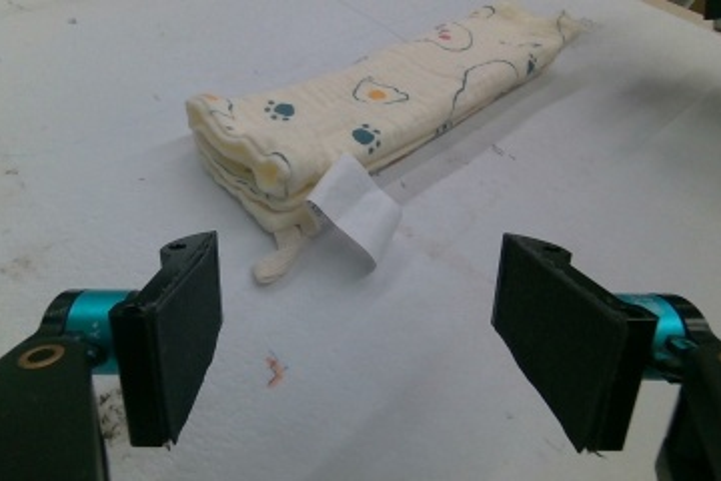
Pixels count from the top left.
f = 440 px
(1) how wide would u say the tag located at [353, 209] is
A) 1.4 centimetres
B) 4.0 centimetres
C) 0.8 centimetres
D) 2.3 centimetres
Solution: B)
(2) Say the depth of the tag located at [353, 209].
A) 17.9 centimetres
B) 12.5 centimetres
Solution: A)
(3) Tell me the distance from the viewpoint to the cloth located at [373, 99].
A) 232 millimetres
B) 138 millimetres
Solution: A)
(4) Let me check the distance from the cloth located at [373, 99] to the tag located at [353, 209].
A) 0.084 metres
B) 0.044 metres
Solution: A)
